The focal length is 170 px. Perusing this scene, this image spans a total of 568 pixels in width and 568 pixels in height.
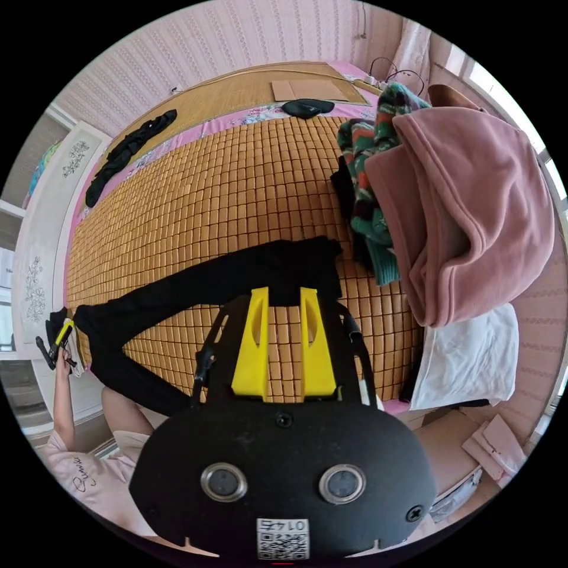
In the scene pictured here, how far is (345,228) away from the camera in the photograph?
34.3 centimetres

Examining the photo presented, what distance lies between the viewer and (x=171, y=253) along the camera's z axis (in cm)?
39.0

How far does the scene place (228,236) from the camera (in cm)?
37.5

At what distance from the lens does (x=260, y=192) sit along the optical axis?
1.216 ft

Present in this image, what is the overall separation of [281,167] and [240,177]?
115 mm

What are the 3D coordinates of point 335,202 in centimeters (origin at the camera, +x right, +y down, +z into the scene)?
(12.0, -20.8, 34.9)

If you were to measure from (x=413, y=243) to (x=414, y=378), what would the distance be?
32.9cm

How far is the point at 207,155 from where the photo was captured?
40.4 centimetres

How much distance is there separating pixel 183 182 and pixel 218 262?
0.327 m

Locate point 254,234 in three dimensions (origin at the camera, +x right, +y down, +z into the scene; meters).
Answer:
(-0.069, -0.129, 0.365)

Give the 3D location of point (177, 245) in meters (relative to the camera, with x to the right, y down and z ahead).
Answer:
(-0.292, -0.121, 0.388)

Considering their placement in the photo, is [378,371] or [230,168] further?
[230,168]

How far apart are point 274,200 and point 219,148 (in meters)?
0.316

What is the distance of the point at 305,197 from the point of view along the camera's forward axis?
0.357 meters

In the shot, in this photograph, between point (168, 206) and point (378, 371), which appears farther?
point (168, 206)

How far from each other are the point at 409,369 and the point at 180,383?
1.952ft

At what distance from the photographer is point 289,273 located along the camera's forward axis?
34.3cm

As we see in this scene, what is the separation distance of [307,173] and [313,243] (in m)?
0.200

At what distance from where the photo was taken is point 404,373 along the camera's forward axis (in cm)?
30.3

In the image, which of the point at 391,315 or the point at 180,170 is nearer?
the point at 391,315

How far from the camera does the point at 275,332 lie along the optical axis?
1.119ft
